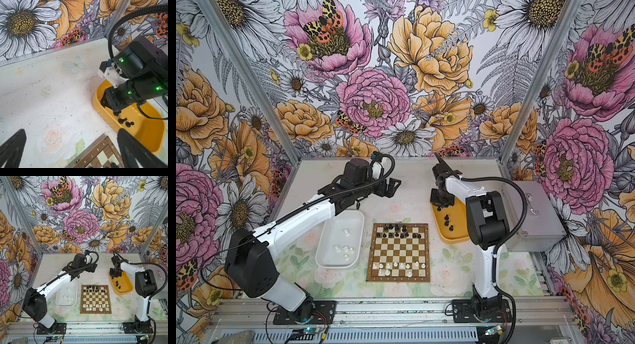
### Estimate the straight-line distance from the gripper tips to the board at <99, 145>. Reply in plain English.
It's 26.0 centimeters.

